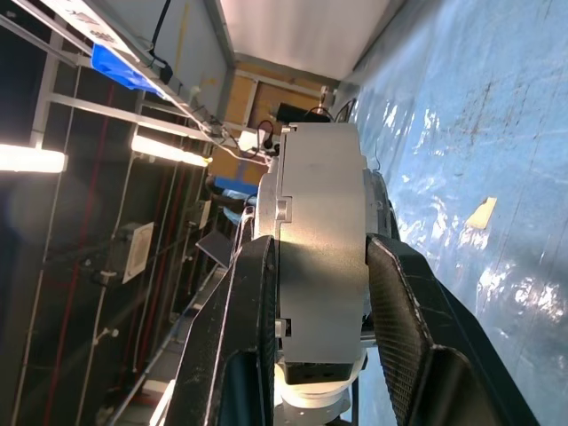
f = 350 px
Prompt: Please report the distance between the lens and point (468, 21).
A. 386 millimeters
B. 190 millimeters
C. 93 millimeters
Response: A

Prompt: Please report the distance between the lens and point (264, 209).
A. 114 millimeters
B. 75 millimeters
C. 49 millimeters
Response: A

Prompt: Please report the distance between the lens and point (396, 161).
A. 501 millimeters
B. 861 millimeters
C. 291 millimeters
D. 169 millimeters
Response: A

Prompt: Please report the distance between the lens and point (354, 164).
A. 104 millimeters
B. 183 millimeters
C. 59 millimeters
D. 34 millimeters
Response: A

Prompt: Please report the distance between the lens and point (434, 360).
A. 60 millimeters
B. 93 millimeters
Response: A

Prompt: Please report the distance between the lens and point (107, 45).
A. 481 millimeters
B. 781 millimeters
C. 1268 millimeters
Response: A

